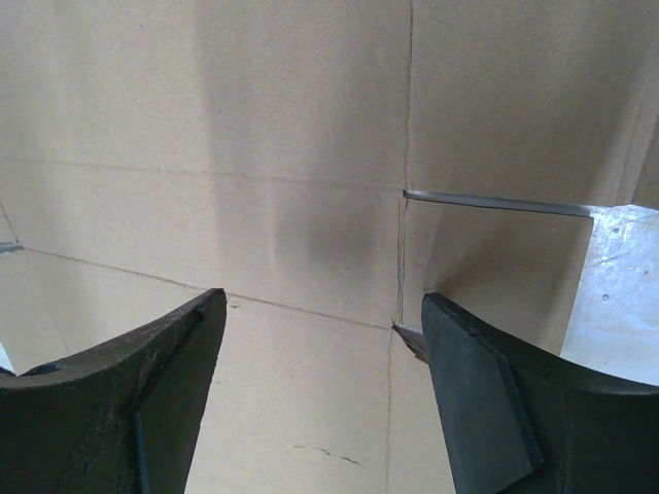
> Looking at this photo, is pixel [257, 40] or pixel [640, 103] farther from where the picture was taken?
pixel [257, 40]
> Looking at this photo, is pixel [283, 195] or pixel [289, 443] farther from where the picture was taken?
pixel [289, 443]
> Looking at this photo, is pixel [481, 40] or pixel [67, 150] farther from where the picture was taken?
pixel [67, 150]
